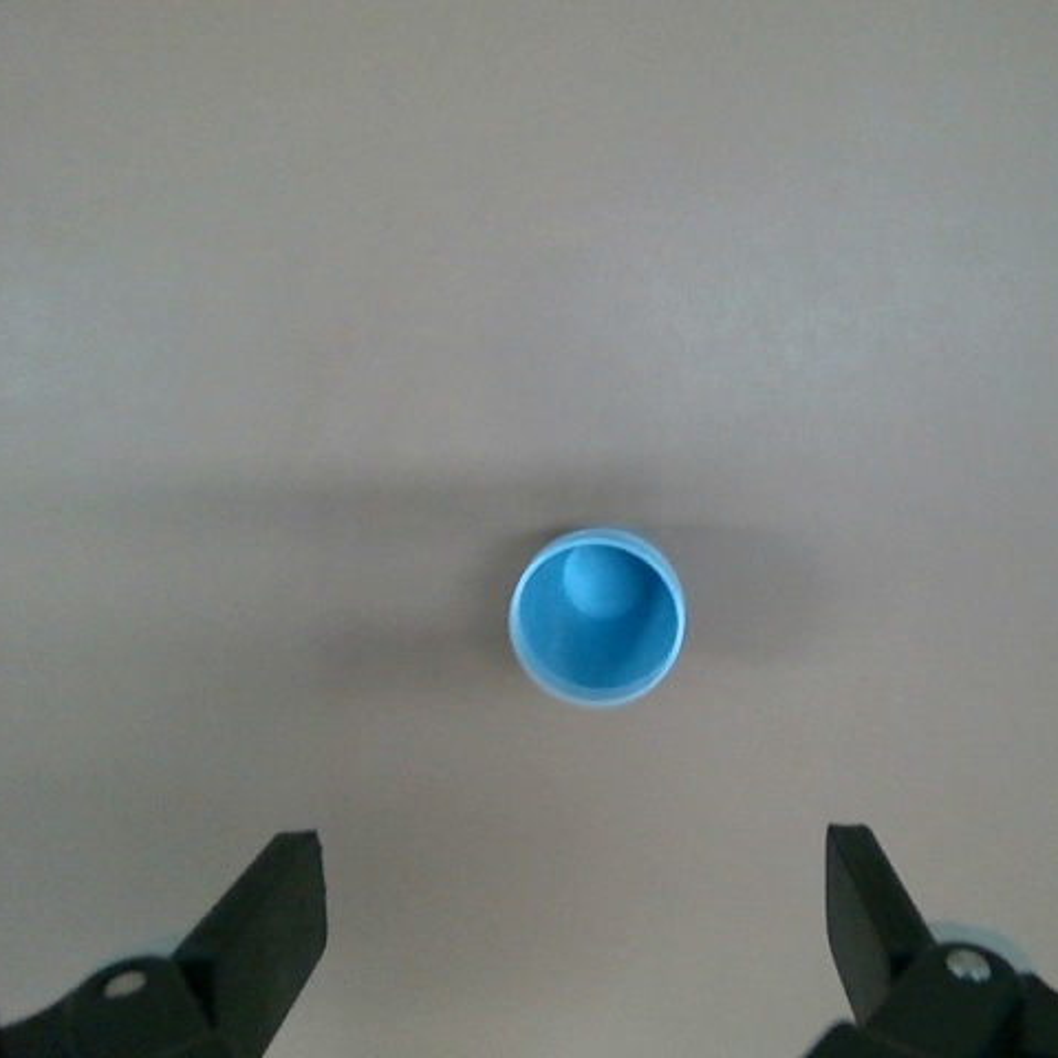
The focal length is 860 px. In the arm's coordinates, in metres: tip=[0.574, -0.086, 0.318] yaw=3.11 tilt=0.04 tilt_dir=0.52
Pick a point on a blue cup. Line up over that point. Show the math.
Blue cup: pixel (598, 596)
Going straight down, the gripper lands at: (623, 565)
Error right in the picture ≈ -0.014 m
Error up in the picture ≈ -0.017 m
Picture right, in the arm's axes = (cos(yaw), sin(yaw)) = (cos(3.11), sin(3.11)) = (-1.000, 0.032)
Picture up, in the arm's axes = (-sin(yaw), cos(yaw)) = (-0.032, -1.000)
Move = error right × picture right + error up × picture up = -0.014 × (-1.000, 0.032) + (-0.017) × (-0.032, -1.000) = (0.015, 0.017) m
New position = tip + move = (0.574, -0.086) + (0.015, 0.017) = (0.589, -0.069) m
Distance to move = √(0.015² + 0.017²) = 0.023 m
Lined up before moving (within 0.02 m)? 0.023 ≥ 0.02, so no
